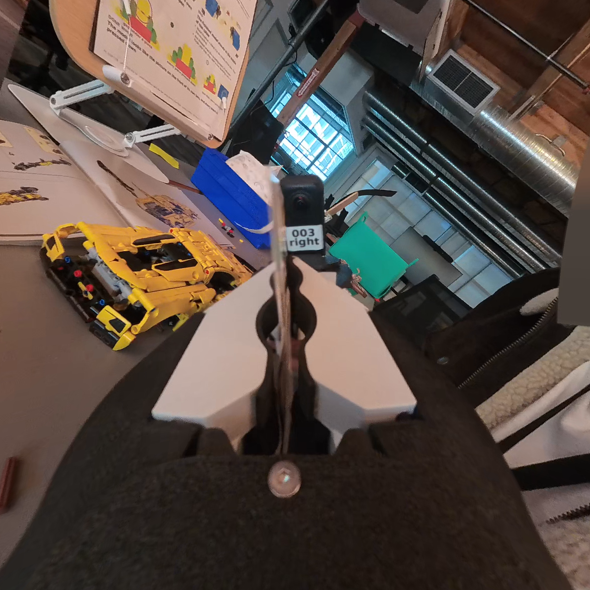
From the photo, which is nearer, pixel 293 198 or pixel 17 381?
pixel 17 381

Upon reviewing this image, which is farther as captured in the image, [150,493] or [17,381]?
[17,381]

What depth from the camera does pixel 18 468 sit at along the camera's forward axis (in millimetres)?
145

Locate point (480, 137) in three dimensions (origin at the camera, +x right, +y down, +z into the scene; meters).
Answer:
(2.137, -1.825, 3.171)

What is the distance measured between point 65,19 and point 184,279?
0.332 meters

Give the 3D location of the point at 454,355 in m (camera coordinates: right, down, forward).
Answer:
(0.192, 0.071, 0.339)

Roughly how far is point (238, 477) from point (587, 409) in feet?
1.053

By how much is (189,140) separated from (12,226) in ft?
15.131

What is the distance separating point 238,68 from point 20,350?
0.628 meters

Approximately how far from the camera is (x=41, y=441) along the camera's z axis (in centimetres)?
15.8

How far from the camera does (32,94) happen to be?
0.439 meters

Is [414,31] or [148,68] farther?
[414,31]

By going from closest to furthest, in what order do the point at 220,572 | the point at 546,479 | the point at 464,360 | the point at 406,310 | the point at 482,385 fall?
the point at 220,572, the point at 546,479, the point at 482,385, the point at 464,360, the point at 406,310

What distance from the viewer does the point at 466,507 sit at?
1.90 inches

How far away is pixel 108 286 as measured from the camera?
9.25 inches

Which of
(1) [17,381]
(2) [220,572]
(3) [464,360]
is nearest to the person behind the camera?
(2) [220,572]

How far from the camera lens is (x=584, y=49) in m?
2.169

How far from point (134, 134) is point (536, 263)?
6485 mm

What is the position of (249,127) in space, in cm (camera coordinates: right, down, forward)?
(-23.9, -87.9, 142.0)

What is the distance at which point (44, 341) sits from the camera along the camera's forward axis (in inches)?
7.68

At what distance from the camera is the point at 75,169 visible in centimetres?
34.2

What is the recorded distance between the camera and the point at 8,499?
0.135m

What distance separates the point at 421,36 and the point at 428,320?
1.110 meters
